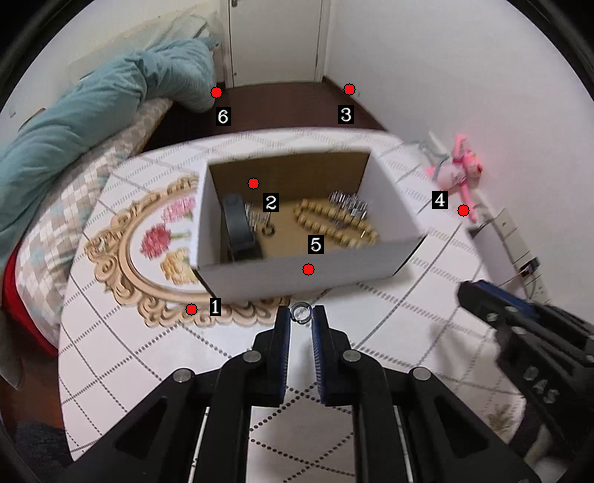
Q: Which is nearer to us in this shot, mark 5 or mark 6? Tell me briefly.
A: mark 5
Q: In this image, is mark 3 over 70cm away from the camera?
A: yes
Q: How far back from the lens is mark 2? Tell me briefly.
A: Approximately 23.6cm.
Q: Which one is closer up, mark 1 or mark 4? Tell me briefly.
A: mark 1
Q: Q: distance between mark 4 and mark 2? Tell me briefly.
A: roughly 76.4cm
